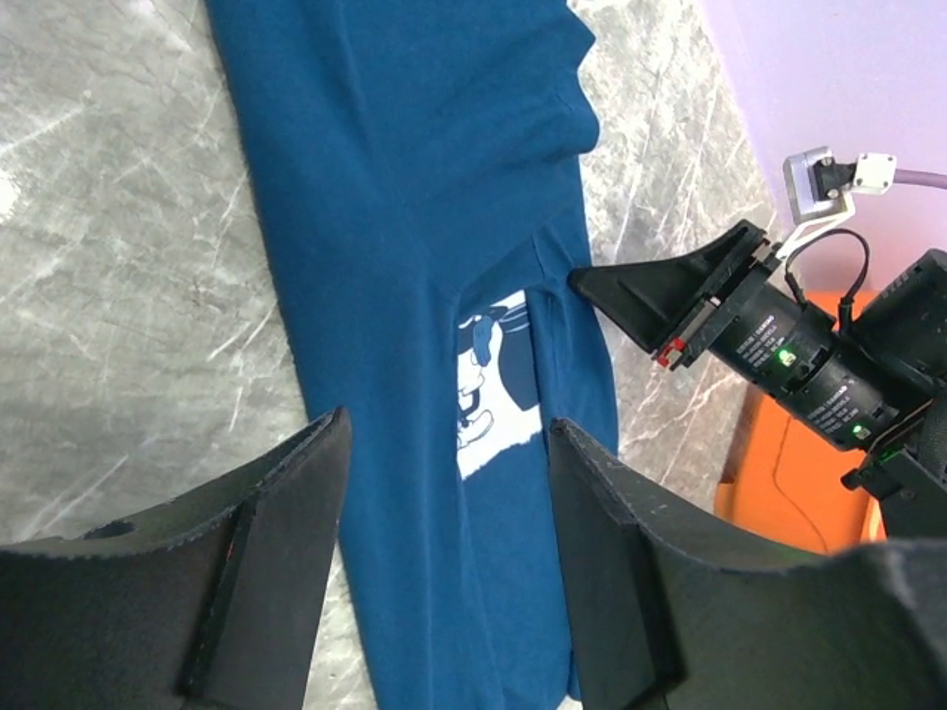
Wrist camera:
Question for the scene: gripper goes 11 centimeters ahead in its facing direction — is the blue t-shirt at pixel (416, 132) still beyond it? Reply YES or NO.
YES.
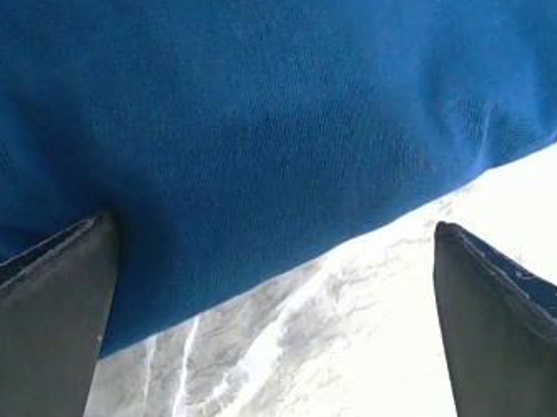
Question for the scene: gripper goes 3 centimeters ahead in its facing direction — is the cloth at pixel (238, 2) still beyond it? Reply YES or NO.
YES.
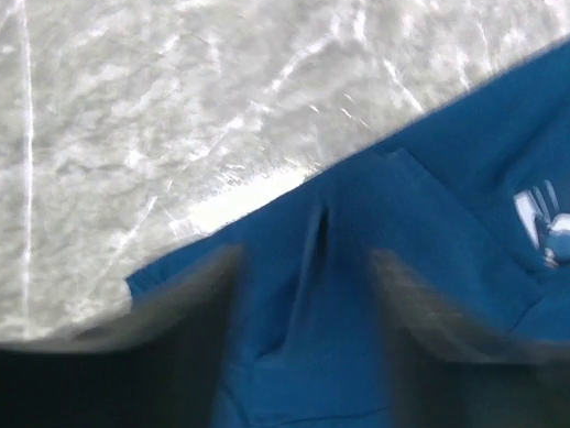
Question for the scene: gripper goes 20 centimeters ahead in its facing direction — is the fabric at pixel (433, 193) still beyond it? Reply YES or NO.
NO.
